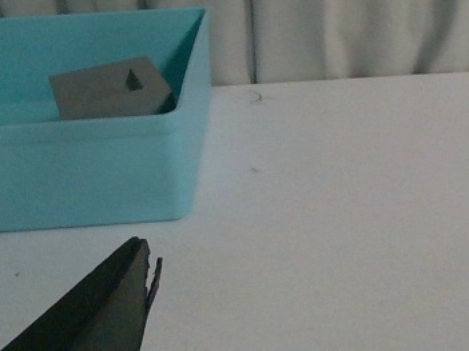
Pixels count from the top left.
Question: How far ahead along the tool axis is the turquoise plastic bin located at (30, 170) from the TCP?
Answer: 9.5in

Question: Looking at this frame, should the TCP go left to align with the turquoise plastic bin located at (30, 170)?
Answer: yes

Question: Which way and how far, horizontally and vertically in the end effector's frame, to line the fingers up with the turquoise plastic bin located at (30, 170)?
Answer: left: 8.1in, down: 6.1in

